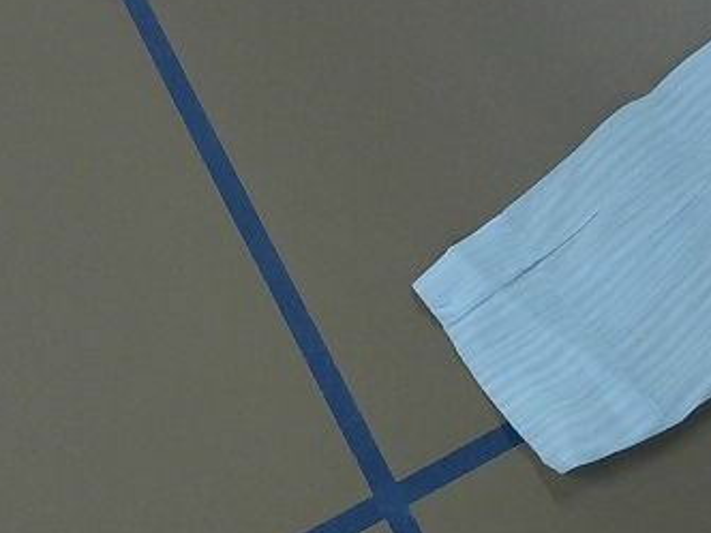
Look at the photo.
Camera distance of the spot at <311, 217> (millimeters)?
428 mm

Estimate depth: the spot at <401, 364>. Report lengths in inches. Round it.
16 in

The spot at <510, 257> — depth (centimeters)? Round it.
41 cm

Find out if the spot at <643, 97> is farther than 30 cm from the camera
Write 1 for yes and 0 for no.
1

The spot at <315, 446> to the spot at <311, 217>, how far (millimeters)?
97 mm

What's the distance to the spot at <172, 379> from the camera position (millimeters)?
414 mm

